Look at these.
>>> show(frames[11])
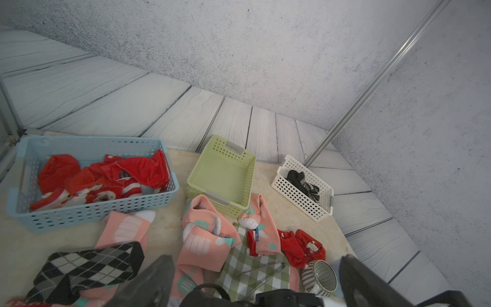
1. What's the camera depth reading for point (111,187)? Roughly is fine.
approximately 45 centimeters
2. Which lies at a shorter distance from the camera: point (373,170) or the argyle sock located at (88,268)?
the argyle sock located at (88,268)
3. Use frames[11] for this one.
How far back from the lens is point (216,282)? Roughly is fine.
approximately 44 centimeters
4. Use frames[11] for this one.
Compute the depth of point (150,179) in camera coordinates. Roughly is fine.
approximately 48 centimeters
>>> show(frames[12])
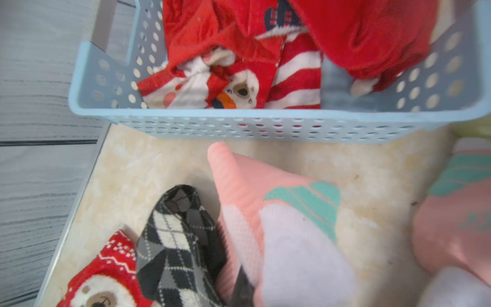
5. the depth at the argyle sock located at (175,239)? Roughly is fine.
approximately 15 centimeters
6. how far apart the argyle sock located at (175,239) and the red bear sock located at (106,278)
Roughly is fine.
approximately 10 centimeters
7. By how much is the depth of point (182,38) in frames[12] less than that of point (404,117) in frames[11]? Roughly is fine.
55 centimeters
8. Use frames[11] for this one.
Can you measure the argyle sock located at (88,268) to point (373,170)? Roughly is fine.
approximately 101 centimeters
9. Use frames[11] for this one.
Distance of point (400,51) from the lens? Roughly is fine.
approximately 70 centimeters
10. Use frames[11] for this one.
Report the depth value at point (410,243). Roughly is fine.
approximately 67 centimeters
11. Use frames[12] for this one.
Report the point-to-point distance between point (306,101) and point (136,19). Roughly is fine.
approximately 21 centimeters
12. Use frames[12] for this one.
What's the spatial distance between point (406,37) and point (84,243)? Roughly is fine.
approximately 38 centimeters
